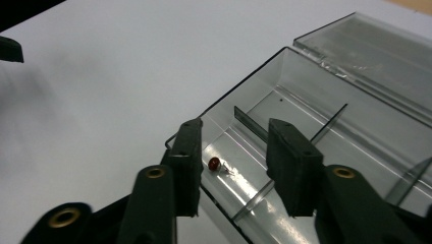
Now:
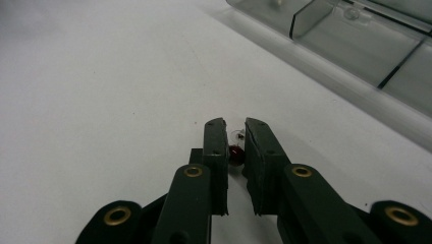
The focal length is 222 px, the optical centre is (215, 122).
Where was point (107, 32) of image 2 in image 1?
[74, 178]
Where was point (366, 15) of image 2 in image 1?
hidden
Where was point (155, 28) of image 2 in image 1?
[117, 180]
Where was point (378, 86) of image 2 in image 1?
out of view
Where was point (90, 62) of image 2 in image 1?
hidden
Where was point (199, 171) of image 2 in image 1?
on the gripper
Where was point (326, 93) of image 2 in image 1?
out of view
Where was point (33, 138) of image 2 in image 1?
out of view
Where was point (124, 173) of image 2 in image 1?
out of view
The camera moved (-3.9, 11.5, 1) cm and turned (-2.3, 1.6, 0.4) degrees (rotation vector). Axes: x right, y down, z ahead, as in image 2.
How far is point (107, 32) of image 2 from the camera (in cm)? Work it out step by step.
In image 1: (74, 178)
Lens distortion: small
With the camera's turn undone = (74, 178) rotated by (2.3, -1.6, -0.4) degrees = (67, 171)
Disparity in y = 171 - 32 = 139 px
Pixels from centre = 171 - 122 = 49 px
Depth = (focal length × move down - pixels from centre × move ahead) / disparity = (222 × 11.5 - 49 × 1) / 139 = (2553 - 49) / 139 = 2504 / 139 = 18.0 cm
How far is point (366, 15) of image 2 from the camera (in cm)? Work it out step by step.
In image 1: hidden, so can't triangulate
Depth ≈ 14.9 cm
